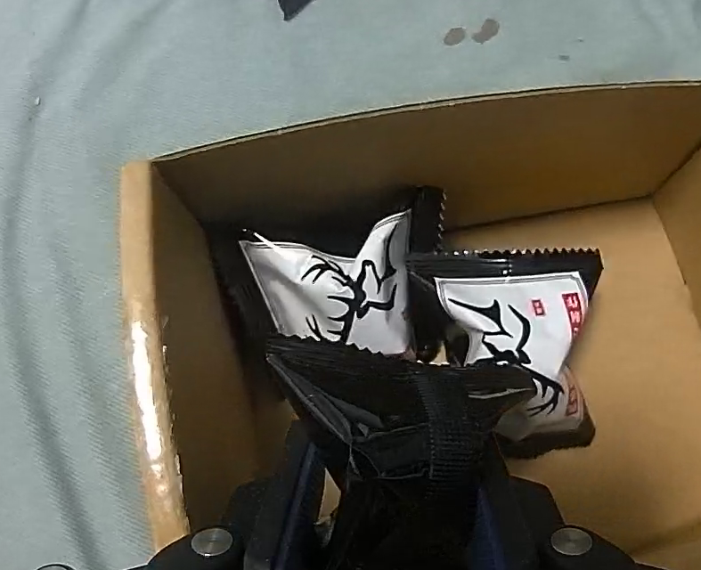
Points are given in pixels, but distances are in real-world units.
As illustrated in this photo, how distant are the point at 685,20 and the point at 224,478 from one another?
10.46 inches

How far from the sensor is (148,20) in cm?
21.7

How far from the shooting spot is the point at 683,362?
6.51 inches

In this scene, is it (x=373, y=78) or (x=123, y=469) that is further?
(x=373, y=78)

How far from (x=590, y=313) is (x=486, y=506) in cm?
10.9

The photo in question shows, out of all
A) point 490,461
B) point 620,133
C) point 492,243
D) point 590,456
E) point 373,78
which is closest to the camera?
point 490,461

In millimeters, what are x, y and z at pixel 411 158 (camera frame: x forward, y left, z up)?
(132, -15, 31)

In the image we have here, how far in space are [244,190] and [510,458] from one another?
112mm

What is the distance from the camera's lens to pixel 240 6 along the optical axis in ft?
0.708

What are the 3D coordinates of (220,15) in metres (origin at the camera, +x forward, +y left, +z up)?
(0.215, 0.058, 0.117)

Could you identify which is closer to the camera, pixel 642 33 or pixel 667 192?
pixel 667 192

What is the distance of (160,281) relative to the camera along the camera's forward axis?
0.107 m

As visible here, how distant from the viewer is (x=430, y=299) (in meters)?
0.143

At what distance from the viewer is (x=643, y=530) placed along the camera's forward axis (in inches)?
5.93

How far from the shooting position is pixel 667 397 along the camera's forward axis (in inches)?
6.40

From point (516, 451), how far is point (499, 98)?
0.344ft

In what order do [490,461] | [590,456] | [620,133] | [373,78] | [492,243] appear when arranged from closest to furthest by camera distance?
[490,461]
[620,133]
[590,456]
[492,243]
[373,78]

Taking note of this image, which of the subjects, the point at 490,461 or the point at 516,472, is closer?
the point at 490,461

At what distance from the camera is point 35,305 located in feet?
0.585

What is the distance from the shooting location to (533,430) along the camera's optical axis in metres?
0.148

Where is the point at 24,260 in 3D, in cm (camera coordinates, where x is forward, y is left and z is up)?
(18.4, 12.5, 1.0)

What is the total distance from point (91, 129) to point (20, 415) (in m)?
0.114

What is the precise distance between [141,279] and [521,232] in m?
0.127
